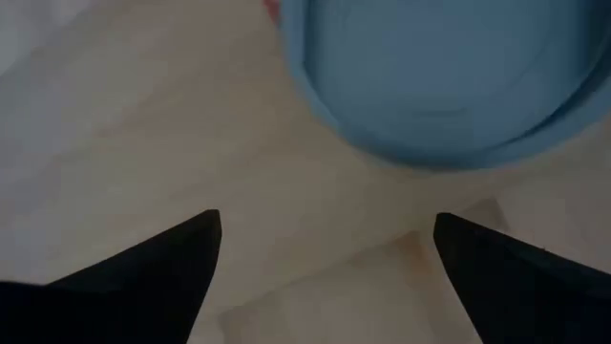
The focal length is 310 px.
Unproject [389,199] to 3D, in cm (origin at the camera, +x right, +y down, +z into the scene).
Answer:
(3.5, 1.0, 13.0)

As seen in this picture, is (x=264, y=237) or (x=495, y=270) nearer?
(x=495, y=270)

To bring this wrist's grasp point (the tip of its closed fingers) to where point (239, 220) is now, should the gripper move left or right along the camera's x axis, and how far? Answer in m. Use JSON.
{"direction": "left", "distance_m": 0.043}

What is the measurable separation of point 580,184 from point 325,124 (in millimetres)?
128

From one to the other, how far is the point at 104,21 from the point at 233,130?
0.358 feet

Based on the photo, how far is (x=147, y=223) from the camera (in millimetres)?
164

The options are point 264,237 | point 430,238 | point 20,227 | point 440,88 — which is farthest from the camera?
point 20,227

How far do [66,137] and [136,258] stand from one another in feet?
0.530

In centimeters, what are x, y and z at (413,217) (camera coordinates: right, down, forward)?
(4.4, 1.8, 12.8)

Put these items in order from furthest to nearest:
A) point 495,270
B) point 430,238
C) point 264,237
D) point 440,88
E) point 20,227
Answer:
point 20,227 > point 430,238 > point 264,237 > point 440,88 > point 495,270

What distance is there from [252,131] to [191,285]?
8.5 cm

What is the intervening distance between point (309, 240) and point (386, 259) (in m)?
0.056

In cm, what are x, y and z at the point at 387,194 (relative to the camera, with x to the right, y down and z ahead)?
(3.4, 0.8, 13.1)

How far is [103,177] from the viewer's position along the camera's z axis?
0.173 meters

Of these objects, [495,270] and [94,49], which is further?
[94,49]

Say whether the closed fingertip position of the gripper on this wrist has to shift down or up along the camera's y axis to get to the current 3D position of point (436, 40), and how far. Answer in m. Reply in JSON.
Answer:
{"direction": "up", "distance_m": 0.074}

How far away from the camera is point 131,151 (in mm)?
169

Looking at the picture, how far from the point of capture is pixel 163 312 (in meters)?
0.068

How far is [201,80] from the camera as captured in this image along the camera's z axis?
6.25 inches

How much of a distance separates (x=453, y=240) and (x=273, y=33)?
0.395ft

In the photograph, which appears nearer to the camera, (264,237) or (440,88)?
(440,88)

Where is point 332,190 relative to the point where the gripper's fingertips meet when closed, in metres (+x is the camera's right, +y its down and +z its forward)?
(0.001, -0.012, 0.028)

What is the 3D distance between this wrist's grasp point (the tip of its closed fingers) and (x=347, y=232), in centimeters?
2.7

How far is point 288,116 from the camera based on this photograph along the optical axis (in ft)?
0.475

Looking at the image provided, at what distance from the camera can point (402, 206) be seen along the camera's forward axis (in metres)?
0.129

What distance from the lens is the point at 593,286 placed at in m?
0.060

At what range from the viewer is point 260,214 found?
0.480ft
